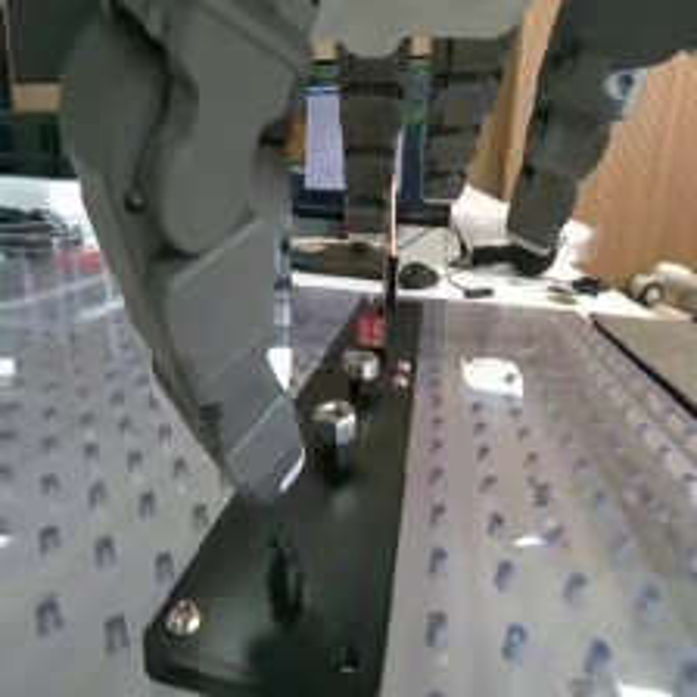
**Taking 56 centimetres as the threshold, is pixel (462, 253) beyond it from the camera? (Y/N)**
Y

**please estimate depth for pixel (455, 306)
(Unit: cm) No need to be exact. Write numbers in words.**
Forty-eight centimetres

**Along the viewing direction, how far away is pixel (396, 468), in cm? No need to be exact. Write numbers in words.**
Nineteen centimetres

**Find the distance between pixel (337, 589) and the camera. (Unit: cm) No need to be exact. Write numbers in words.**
Thirteen centimetres

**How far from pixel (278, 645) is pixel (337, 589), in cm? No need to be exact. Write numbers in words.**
Two centimetres

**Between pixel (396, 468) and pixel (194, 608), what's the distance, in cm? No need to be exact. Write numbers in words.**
Ten centimetres

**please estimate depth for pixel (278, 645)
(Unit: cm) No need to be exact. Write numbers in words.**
Twelve centimetres

